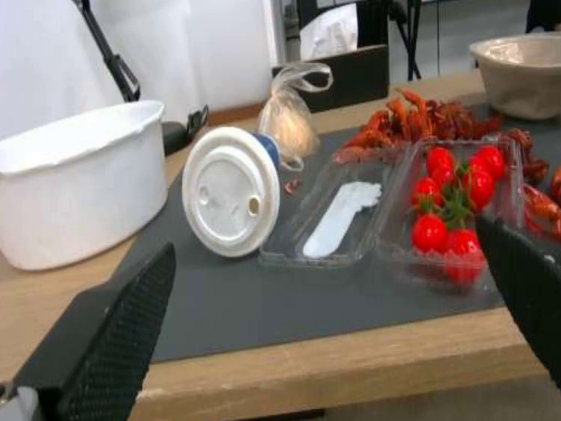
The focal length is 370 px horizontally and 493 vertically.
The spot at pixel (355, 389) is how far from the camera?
0.222 m.
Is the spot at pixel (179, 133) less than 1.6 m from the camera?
Yes.
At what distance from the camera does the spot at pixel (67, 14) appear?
0.791 m.
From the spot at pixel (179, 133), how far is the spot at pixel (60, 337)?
0.655 m.
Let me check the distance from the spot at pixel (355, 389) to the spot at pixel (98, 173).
0.299 m.
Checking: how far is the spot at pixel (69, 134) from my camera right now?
0.534 m.
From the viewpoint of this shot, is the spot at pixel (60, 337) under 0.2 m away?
Yes.
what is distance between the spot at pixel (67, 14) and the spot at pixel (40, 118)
0.199 m.
